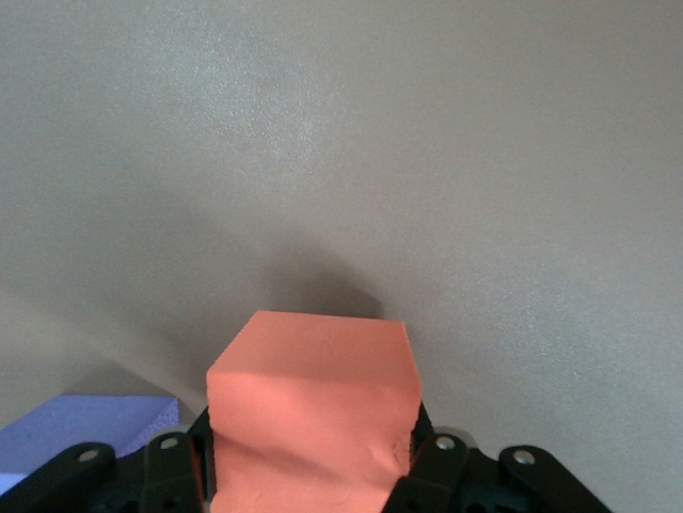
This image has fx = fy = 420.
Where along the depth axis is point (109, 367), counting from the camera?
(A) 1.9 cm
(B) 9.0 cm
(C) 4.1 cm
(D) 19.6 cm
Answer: D
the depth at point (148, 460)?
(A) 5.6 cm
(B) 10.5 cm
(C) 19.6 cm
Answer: B
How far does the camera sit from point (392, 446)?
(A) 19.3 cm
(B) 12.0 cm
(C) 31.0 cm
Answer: B
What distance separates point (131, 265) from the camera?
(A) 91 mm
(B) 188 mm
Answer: B
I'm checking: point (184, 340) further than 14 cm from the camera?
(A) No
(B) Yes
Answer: B
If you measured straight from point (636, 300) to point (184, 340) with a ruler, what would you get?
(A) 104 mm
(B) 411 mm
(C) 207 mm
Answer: C
